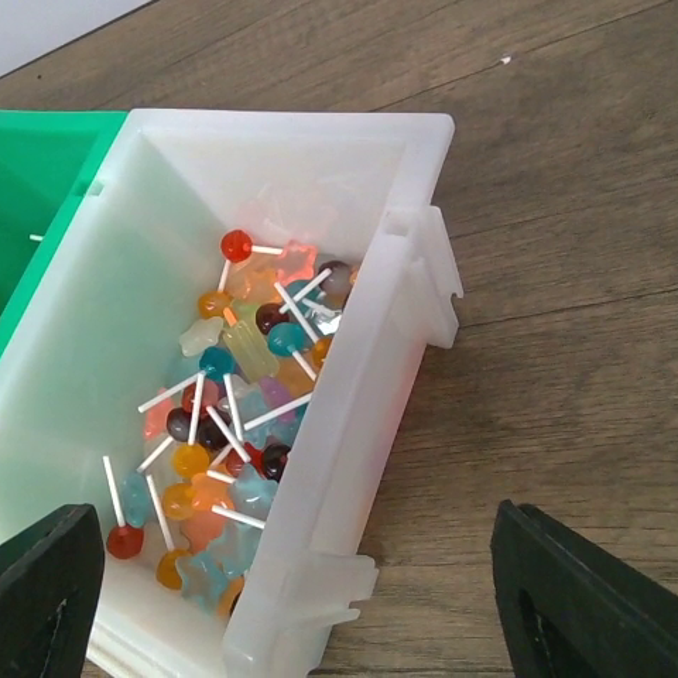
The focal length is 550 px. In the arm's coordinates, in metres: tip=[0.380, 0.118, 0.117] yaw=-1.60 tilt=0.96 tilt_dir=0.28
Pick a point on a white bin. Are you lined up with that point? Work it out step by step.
White bin: pixel (343, 180)
Going straight down, the gripper lands at: (418, 572)
Gap right in the image ≈ 0.000 m
Gap up in the image ≈ 0.112 m
Image right, in the arm's axes = (cos(yaw), sin(yaw)) = (cos(-1.60), sin(-1.60)) = (-0.029, -1.000)
Image up, in the arm's axes = (-sin(yaw), cos(yaw)) = (1.000, -0.029)
Move = gap right × image right + gap up × image up = 0.000 × (-0.029, -1.000) + 0.112 × (1.000, -0.029) = (0.112, -0.003) m
Target = tip + move = (0.380, 0.118) + (0.112, -0.003) = (0.492, 0.115) m
Distance to move = √(0.112² + (-0.003)²) = 0.112 m
Lined up (within 0.02 m)? 0.112 ≥ 0.02, so no
